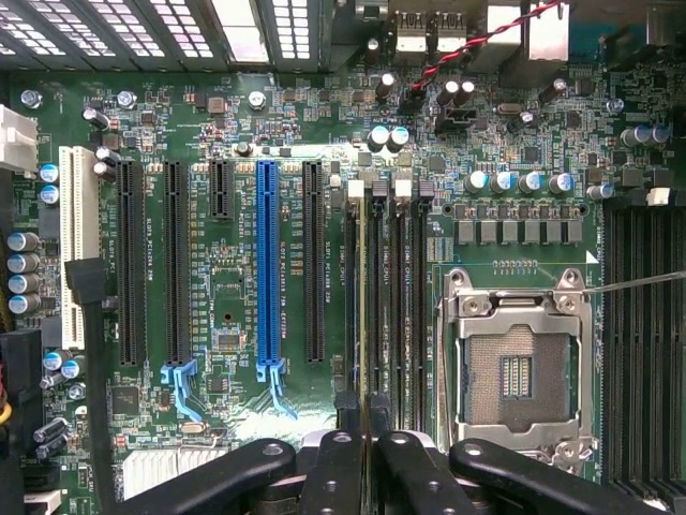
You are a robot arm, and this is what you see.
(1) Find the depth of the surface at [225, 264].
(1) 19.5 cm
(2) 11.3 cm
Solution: 1
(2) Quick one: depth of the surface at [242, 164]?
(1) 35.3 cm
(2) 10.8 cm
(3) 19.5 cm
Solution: 3
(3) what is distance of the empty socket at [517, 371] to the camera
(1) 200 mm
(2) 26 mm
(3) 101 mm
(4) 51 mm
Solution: 1
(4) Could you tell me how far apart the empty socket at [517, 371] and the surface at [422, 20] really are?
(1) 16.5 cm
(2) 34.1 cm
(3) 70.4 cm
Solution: 1
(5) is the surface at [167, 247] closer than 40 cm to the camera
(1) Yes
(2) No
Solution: 1
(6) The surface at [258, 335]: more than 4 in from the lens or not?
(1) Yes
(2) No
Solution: 1
